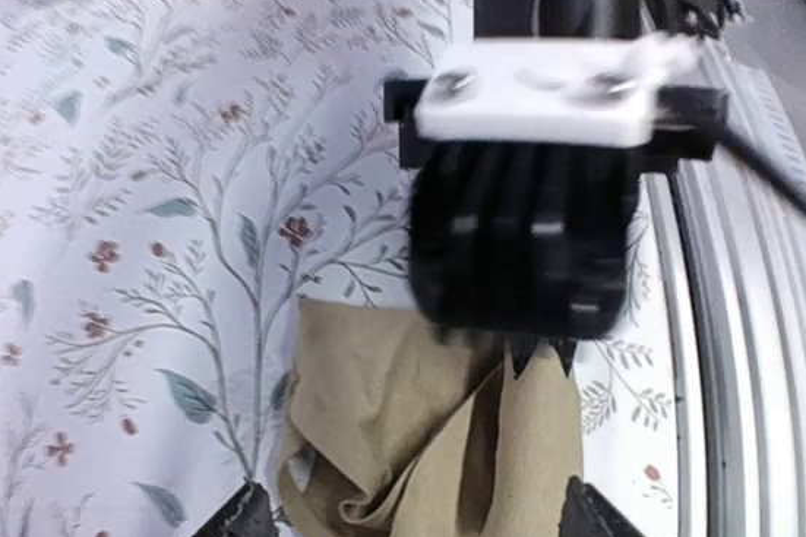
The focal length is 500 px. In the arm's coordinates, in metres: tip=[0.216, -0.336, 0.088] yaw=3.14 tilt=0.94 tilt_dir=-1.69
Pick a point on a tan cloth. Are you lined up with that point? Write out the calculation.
Tan cloth: at (427, 461)
Going straight down, the gripper lands at: (385, 504)
Error right in the image ≈ 0.015 m
Error up in the image ≈ 0.016 m
Image right, in the arm's axes = (cos(yaw), sin(yaw)) = (cos(3.14), sin(3.14)) = (-1.000, 0.002)
Image up, in the arm's axes = (-sin(yaw), cos(yaw)) = (-0.002, -1.000)
Move = error right × image right + error up × image up = 0.015 × (-1.000, 0.002) + 0.016 × (-0.002, -1.000) = (-0.015, -0.016) m
Target = tip + move = (0.216, -0.336) + (-0.015, -0.016) = (0.201, -0.352) m
Distance to move = √((-0.015)² + (-0.016)²) = 0.022 m
Lined up (within 0.02 m)? 0.022 ≥ 0.02, so no
